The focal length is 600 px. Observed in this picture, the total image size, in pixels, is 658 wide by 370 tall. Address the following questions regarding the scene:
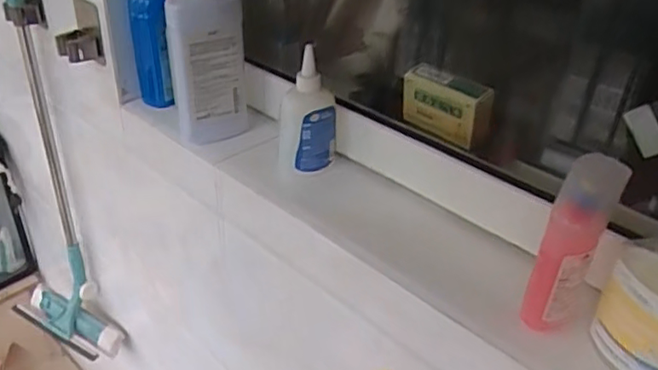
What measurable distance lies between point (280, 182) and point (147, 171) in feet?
1.071

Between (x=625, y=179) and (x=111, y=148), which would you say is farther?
(x=111, y=148)

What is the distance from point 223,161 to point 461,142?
28.9cm

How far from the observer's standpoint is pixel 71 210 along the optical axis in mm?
1124

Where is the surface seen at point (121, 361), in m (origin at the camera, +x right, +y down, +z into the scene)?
(-0.423, 0.360, 1.221)

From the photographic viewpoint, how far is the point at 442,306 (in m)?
0.512

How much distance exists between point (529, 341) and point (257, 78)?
0.465 meters

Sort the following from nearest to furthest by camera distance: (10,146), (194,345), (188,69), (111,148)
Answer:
(188,69), (111,148), (194,345), (10,146)

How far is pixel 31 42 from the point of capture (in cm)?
88.5

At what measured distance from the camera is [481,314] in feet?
1.650

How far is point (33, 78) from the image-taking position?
973 mm

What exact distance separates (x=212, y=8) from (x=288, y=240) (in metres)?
0.262

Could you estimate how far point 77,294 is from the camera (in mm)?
1166

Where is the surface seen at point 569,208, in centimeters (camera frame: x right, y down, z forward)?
(17.6, 1.7, 43.7)

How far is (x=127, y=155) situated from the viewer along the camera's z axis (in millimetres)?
905

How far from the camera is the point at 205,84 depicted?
27.32 inches

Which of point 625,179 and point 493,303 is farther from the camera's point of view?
point 493,303

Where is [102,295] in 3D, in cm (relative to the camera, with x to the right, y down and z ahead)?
(-45.1, 22.0, 119.4)

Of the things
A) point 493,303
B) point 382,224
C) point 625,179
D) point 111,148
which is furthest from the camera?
point 111,148

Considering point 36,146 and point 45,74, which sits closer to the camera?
point 45,74

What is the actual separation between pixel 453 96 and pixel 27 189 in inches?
38.81

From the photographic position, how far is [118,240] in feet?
3.604

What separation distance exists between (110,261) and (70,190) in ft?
0.504
